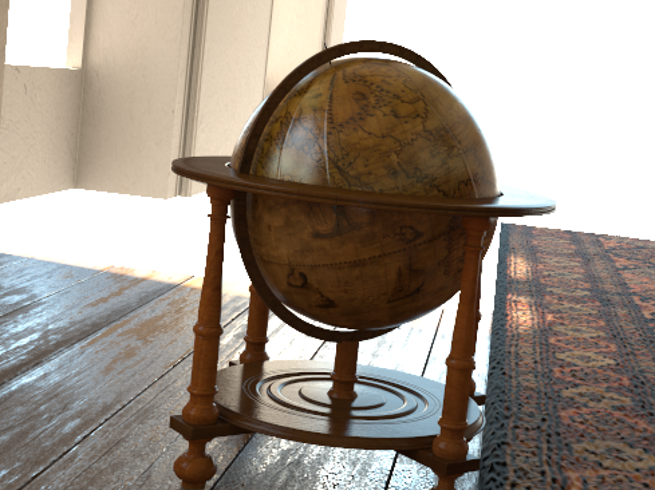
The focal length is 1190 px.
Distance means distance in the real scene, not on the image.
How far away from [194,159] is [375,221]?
2.53ft

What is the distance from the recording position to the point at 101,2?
36.7 feet

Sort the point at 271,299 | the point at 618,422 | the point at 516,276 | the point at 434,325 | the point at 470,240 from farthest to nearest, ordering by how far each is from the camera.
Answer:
1. the point at 516,276
2. the point at 434,325
3. the point at 618,422
4. the point at 271,299
5. the point at 470,240

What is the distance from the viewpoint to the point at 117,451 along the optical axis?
402 centimetres

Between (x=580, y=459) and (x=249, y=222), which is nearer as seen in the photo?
(x=249, y=222)

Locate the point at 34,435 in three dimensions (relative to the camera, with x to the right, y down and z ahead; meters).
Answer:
(-0.99, 0.64, 4.08)

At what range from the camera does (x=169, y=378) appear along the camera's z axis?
196 inches

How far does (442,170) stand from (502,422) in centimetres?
148

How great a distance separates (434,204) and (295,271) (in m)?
0.54

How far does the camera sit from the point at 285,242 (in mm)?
3627

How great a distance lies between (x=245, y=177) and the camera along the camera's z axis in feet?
11.6

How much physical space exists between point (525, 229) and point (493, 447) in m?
7.56

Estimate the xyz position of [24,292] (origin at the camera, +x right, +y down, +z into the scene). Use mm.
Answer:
(-1606, 250, 6410)

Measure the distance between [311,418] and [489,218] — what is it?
0.85 meters

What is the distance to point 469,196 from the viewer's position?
364cm

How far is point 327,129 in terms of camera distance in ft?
11.7

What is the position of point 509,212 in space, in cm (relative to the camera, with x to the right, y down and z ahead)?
(54, -10, 350)

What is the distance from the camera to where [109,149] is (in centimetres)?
1136

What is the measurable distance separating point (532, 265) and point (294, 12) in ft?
34.6

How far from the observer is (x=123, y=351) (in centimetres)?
535

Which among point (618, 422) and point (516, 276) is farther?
point (516, 276)

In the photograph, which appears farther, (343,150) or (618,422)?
(618,422)

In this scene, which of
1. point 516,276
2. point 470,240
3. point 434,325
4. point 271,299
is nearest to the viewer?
point 470,240
